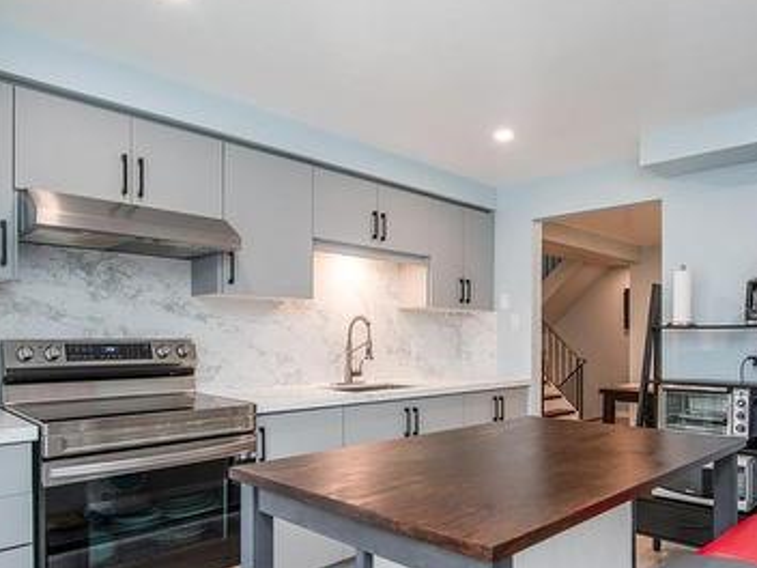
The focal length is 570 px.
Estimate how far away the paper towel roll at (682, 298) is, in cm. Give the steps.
Edges: (681, 264), (681, 325)
True span: about 34.1 cm
Span in pixels = 325 - 264 = 61 px
Distance from the camera = focal length * true span / span in pixels = 570 * 34.1 / 61 = 318.6 cm
